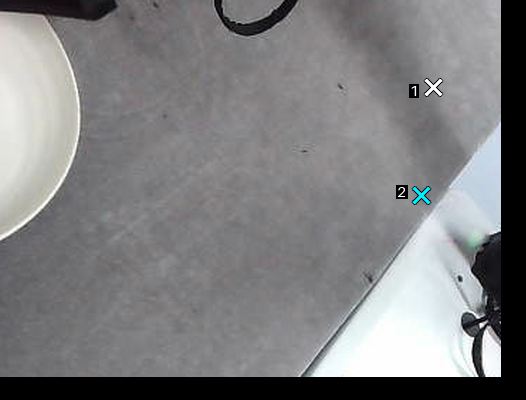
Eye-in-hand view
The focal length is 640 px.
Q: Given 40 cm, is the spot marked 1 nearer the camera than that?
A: No.
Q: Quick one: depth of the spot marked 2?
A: The depth is 54.4 cm.
